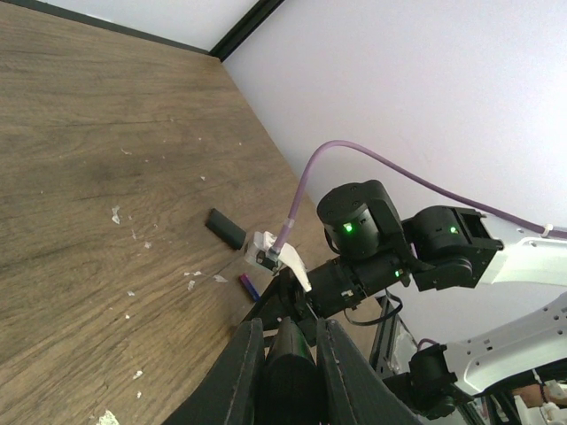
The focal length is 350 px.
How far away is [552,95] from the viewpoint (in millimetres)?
642

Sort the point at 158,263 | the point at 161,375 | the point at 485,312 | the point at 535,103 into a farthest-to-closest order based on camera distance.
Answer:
the point at 485,312 → the point at 535,103 → the point at 158,263 → the point at 161,375

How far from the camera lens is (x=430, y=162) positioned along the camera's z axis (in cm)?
75.5

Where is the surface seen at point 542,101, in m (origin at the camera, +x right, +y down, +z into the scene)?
(0.484, -0.216, 0.650)

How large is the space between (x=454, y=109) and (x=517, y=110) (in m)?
0.114

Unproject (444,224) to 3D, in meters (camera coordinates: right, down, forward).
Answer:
(0.163, 0.009, 0.359)

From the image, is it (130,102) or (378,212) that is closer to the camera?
(378,212)

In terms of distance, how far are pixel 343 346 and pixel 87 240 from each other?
1.069ft

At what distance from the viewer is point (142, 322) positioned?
1.090ft

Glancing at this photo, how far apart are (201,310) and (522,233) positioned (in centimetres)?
36.0

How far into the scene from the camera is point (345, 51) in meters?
0.761

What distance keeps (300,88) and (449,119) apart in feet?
1.102

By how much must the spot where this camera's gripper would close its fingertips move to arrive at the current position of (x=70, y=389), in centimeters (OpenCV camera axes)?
(-16.5, 9.7, 16.5)

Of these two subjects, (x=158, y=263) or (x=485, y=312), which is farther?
(x=485, y=312)

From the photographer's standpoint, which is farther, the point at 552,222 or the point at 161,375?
the point at 552,222

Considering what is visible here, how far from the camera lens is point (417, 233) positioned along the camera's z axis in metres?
0.373

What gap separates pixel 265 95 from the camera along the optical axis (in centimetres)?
85.0

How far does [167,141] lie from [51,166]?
0.604 feet

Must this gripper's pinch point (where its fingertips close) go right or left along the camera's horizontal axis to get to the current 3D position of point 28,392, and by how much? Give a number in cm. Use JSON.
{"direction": "left", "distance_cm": 18.1}

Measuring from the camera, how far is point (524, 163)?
68.9cm

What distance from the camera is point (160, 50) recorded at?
62.4cm

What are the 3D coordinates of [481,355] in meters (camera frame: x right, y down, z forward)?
(0.276, 0.199, 0.488)

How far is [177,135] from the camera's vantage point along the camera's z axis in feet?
1.746

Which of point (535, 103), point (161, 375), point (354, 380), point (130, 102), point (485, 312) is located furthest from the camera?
point (485, 312)

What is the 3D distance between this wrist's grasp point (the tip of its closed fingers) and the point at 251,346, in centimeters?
2.0

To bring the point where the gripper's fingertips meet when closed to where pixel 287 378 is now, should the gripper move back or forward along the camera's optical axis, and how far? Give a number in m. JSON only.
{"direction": "back", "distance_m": 0.028}

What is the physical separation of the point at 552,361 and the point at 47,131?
2.153 feet
